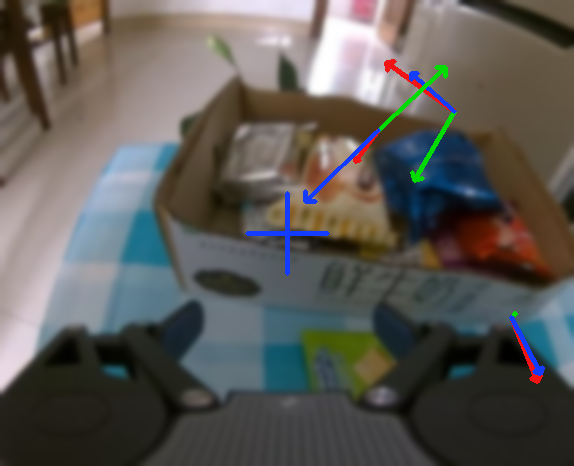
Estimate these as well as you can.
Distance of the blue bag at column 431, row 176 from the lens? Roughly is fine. ~18 cm
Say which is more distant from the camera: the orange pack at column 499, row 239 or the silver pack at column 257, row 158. the silver pack
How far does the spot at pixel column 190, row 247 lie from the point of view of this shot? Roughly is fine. ~16 cm
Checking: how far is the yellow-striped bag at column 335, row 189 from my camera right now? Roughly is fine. ~19 cm
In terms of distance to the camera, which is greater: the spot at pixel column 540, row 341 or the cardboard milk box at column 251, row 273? the spot at pixel column 540, row 341
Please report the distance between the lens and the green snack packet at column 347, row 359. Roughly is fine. ~17 cm
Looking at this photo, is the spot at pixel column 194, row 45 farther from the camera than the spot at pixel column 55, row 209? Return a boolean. true
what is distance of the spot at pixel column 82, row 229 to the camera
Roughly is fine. ~23 cm
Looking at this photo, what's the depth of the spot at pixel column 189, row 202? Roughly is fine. ~18 cm
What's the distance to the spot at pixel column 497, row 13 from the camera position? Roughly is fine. ~42 cm
